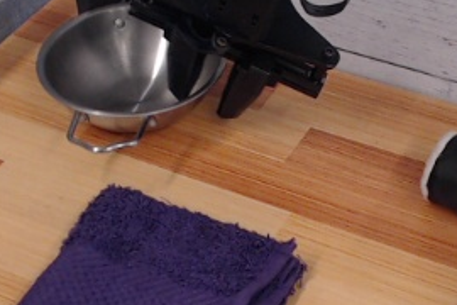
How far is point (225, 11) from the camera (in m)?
0.466
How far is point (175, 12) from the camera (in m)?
0.495
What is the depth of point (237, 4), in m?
0.460
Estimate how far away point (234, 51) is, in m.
0.498
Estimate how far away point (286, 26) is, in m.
0.488
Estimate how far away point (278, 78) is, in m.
0.504
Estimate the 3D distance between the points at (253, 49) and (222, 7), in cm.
3.8
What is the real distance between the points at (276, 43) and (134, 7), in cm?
7.2
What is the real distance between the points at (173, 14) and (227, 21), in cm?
3.7
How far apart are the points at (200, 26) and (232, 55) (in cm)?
2.1
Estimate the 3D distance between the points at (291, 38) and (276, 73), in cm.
2.3
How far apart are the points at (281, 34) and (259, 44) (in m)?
0.013
